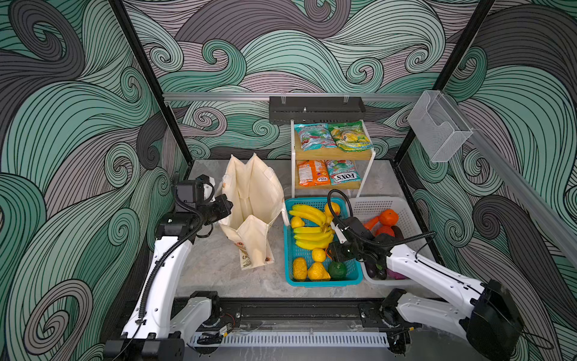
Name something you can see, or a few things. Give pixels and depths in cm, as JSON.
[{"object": "small yellow lemon", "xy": [296, 222], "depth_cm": 93.3}, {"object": "yellow corn cob", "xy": [300, 268], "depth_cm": 80.8}, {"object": "green Fox's candy bag", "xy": [340, 170], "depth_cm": 93.0}, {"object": "yellow pear", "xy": [317, 272], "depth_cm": 78.6}, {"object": "orange tomato", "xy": [388, 217], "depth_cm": 93.3}, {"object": "black base rail", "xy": [239, 312], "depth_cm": 75.2}]
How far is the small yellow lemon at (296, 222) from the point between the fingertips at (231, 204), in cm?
31.2
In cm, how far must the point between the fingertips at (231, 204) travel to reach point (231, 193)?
4.3
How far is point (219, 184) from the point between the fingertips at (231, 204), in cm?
8.2
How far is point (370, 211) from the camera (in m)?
0.982
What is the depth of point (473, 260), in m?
0.790
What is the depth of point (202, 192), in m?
0.577
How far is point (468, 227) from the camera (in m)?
0.810
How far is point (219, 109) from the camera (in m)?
1.037
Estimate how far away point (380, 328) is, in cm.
72.9
